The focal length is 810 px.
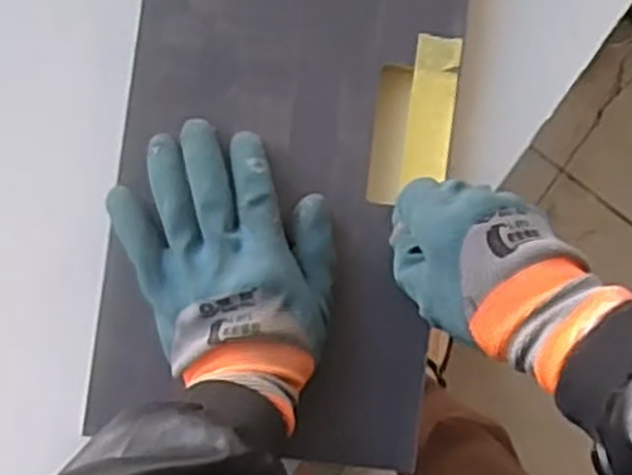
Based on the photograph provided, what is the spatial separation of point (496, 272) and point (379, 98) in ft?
0.47

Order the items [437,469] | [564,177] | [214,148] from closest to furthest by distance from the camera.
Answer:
1. [214,148]
2. [437,469]
3. [564,177]

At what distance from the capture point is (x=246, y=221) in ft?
1.53

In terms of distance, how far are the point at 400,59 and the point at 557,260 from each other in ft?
0.53

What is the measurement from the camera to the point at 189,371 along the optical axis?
0.47 metres

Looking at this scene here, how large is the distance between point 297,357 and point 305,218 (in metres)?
0.08

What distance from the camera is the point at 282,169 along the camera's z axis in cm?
49.9

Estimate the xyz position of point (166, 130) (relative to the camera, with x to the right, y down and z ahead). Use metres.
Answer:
(-0.093, -0.066, 0.494)

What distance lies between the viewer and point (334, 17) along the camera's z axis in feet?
1.66

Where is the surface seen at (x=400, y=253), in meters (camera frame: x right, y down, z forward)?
(0.050, 0.009, 0.482)

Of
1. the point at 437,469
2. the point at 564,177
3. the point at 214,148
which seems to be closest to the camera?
the point at 214,148

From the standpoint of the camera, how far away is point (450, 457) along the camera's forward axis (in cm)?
81.6

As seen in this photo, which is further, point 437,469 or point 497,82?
point 437,469

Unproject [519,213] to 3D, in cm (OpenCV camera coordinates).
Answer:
(11.1, -1.4, 44.9)

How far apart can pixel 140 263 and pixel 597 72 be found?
1.05m

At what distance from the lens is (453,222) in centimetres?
43.5

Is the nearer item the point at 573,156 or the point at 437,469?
the point at 437,469

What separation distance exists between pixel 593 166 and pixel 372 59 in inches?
40.08

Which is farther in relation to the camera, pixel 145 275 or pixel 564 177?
pixel 564 177

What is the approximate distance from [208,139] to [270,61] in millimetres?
65

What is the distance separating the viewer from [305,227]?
485 millimetres

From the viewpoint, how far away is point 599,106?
134.8cm

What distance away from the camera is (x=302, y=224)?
48.5 centimetres
